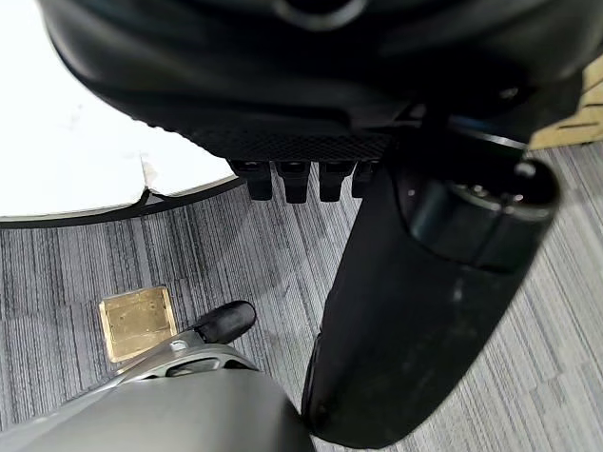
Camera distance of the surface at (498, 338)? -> 70.0 cm
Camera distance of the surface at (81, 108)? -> 28.5 cm
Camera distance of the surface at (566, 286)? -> 81.3 cm
